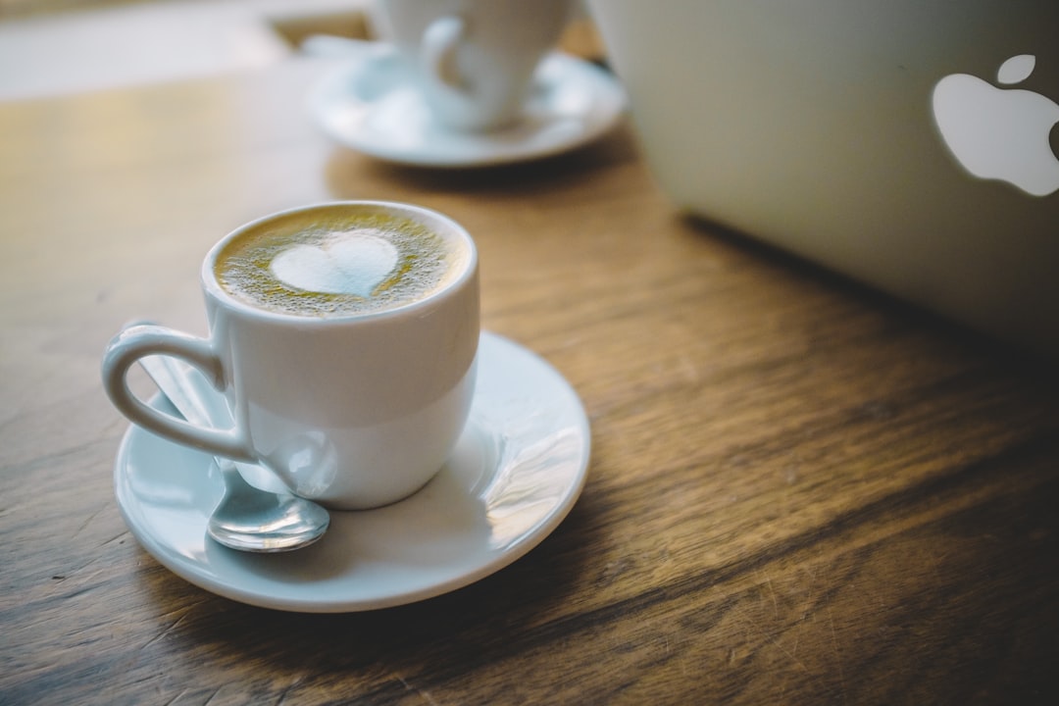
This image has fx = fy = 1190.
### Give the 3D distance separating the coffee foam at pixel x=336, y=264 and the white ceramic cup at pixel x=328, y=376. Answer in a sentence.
In the real scene, the coffee foam at pixel x=336, y=264 and the white ceramic cup at pixel x=328, y=376 are separated by 0.05 m, point to point.

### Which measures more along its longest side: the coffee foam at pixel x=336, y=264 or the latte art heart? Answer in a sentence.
Going by longest dimension, the larger of the coffee foam at pixel x=336, y=264 and the latte art heart is the coffee foam.

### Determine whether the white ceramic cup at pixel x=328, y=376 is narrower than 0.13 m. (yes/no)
Yes.

